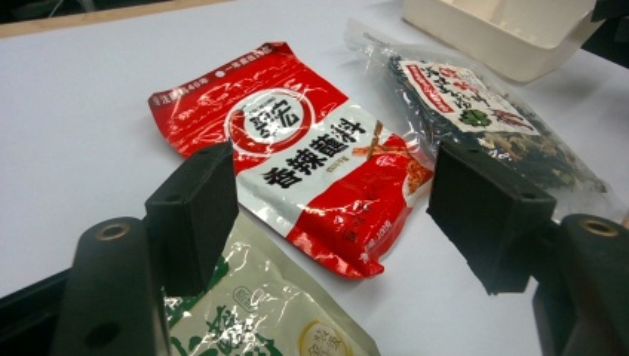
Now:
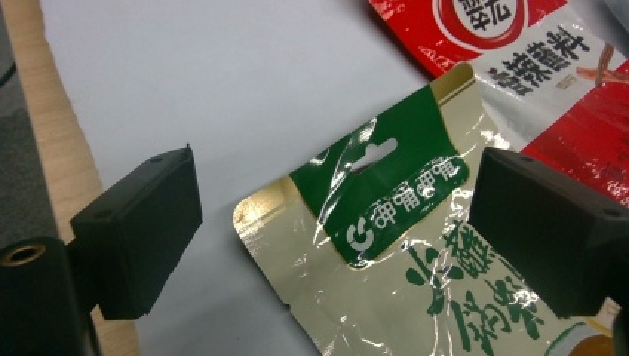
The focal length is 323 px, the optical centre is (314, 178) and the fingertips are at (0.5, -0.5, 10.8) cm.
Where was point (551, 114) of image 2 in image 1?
[309, 197]
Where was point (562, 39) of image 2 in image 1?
[343, 128]
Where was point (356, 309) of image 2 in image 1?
out of view
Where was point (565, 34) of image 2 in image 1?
[346, 123]
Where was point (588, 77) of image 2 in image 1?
[361, 155]
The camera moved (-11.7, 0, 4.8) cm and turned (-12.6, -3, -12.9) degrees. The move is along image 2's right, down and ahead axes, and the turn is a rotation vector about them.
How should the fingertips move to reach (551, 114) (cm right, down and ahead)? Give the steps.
Match in image 1: (309, 197)
Lens distortion: small
Without the rotation = (309, 197) rotated by (12.6, 3, 12.9) degrees = (330, 126)
Disparity in x = 330 − 551 = -221 px
Pixels from centre = 330 − 314 = 16 px
Depth = (focal length × move right − pixels from centre × move ahead) / disparity = (323 × (-11.7) − 16 × 4.8) / (-221) = (-3779.1 − 76.8) / (-221) = -3855.9 / (-221) = 17.4 cm
Right of the camera ≈ 12.9 cm
Down from the camera ≈ -3.5 cm
Offset = (right, down, depth) − fingertips = (12.9, -3.5, 17.4) − (0.5, -0.5, 10.8) = (12.4, -3.0, 6.6) cm
If I closed now, would that point be between the fingertips? no
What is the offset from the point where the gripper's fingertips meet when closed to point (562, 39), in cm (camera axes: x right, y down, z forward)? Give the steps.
Match in image 1: (343, 128)
Lens distortion: small
Without the rotation = (343, 128) rotated by (12.6, 3, 12.9) degrees = (382, 62)
Disparity in x = 382 − 562 = -180 px
Pixels from centre = 382 − 314 = 68 px
Depth = (focal length × move right − pixels from centre × move ahead) / disparity = (323 × (-11.7) − 68 × 4.8) / (-180) = (-3779.1 − 326.4) / (-180) = -4105.5 / (-180) = 22.8 cm
Right of the camera ≈ 17.7 cm
Down from the camera ≈ -9.9 cm
Offset = (right, down, depth) − fingertips = (17.7, -9.9, 22.8) − (0.5, -0.5, 10.8) = (17.2, -9.4, 12.0) cm
If I closed now, would that point be between the fingertips? no
